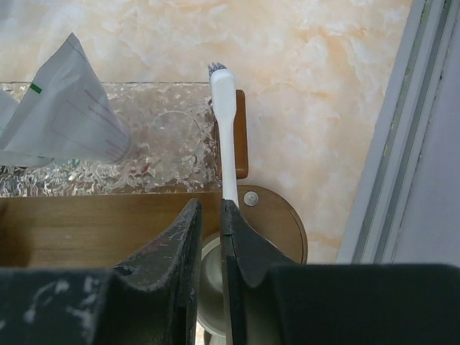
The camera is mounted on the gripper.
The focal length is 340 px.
Operator: Is the toothbrush @ (222, 78) within a radius of 100 millimetres around the gripper fingertips?
Robot: yep
